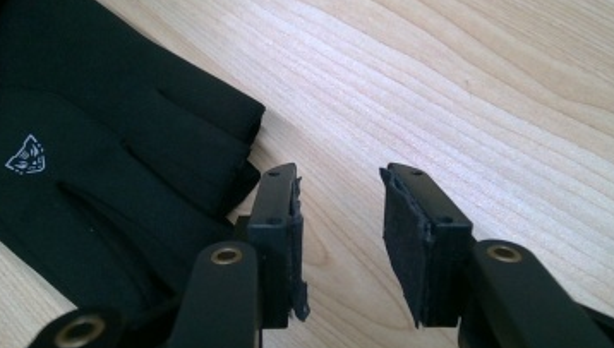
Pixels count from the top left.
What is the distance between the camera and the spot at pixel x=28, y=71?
About 6.7 in
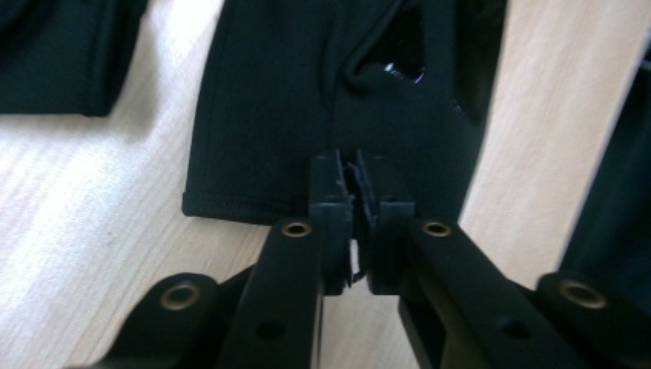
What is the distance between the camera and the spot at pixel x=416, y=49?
About 4.1 in
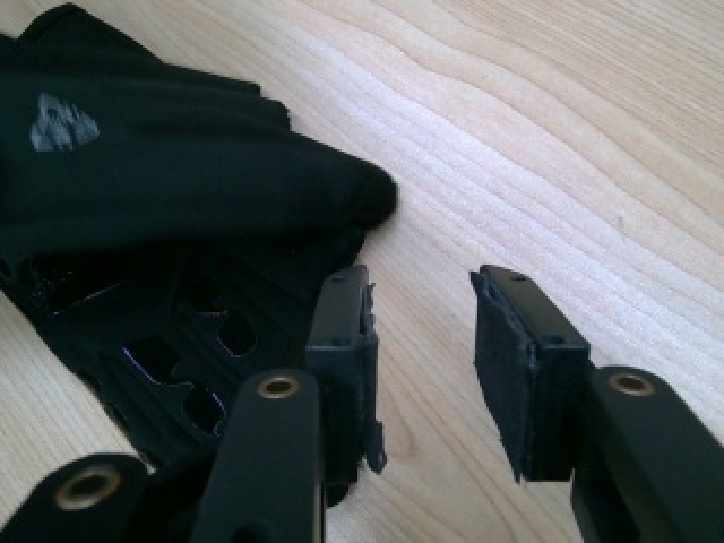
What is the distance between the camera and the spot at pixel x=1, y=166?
About 4.6 in
